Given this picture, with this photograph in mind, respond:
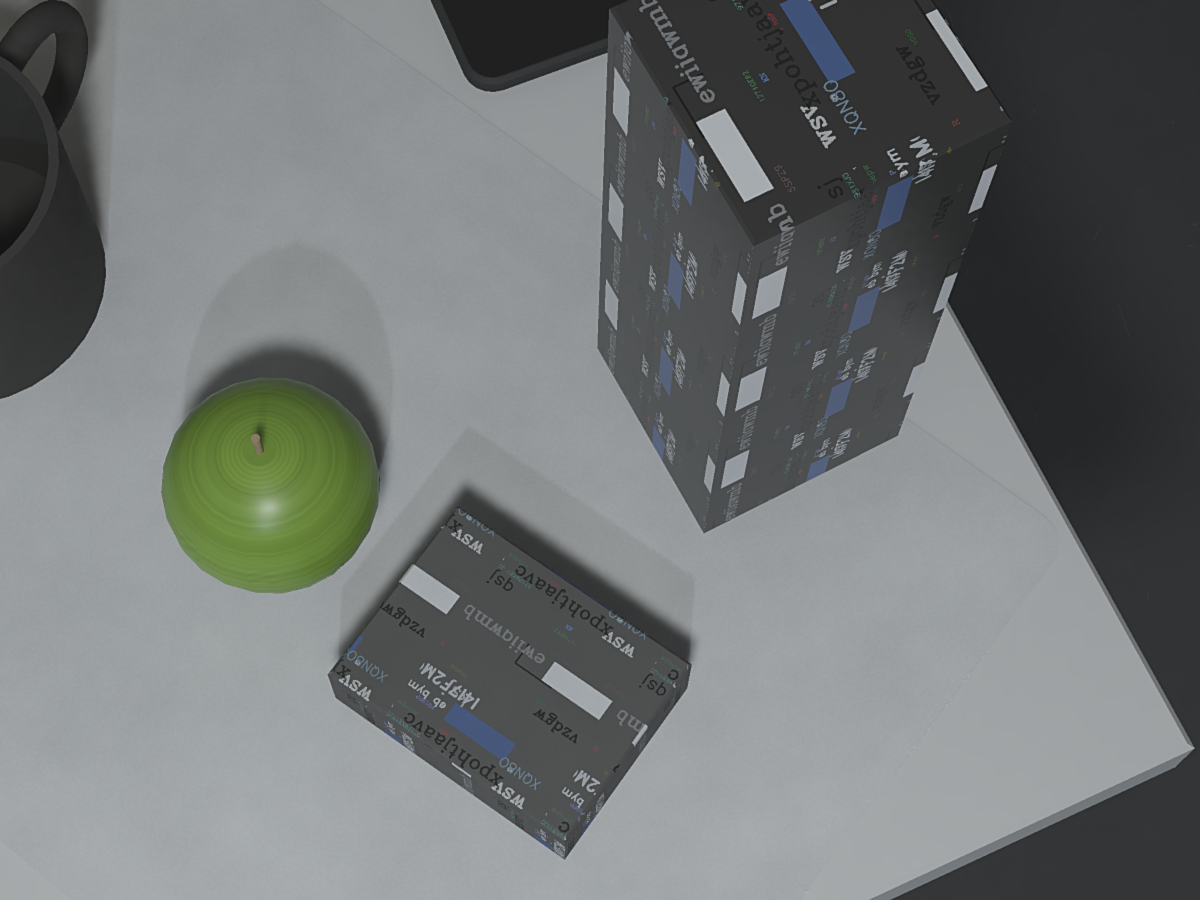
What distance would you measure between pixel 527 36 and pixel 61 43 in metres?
0.152

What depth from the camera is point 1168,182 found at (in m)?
1.590

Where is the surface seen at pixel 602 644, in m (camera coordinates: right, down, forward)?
(0.001, 0.057, 0.709)

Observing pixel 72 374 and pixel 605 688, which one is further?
pixel 72 374

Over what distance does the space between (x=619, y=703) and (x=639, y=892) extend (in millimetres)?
58

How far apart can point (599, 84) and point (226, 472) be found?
0.662 feet

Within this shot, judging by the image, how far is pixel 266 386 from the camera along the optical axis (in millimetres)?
712

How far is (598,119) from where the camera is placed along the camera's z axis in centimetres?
80.3

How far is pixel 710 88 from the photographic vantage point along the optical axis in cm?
56.9

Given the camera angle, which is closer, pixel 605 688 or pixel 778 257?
pixel 778 257

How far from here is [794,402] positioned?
26.68 inches

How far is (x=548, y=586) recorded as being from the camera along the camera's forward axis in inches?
28.15

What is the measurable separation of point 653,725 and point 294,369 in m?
0.165

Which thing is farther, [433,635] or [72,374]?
[72,374]

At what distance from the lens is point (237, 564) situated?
0.702 metres

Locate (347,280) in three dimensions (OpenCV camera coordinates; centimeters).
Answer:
(-8.2, -5.5, 78.0)

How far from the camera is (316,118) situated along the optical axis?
2.627 ft
